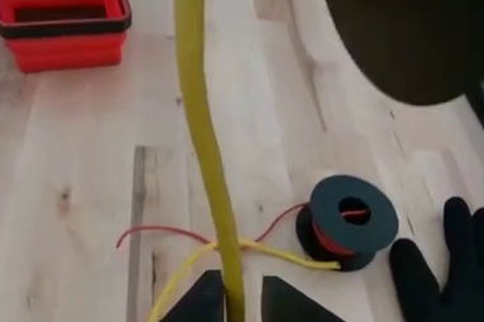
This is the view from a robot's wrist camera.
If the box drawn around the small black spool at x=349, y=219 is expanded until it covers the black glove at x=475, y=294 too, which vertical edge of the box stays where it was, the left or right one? left
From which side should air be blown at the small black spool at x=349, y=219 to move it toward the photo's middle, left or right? right
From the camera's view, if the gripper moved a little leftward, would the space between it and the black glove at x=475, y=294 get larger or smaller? larger
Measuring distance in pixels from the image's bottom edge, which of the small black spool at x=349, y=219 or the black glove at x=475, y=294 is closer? the black glove
